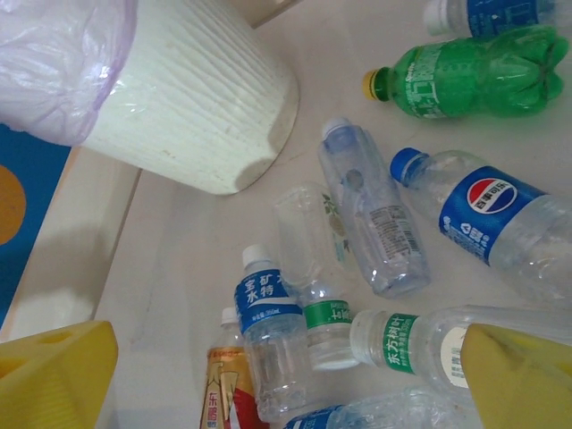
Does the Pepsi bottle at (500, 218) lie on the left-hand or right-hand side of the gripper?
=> right
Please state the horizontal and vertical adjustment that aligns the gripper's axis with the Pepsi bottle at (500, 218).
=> 126 millimetres to the right; 23 millimetres down
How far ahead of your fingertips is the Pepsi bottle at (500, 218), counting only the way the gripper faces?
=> 116 millimetres
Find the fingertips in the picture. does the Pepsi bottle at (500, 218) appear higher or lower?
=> higher
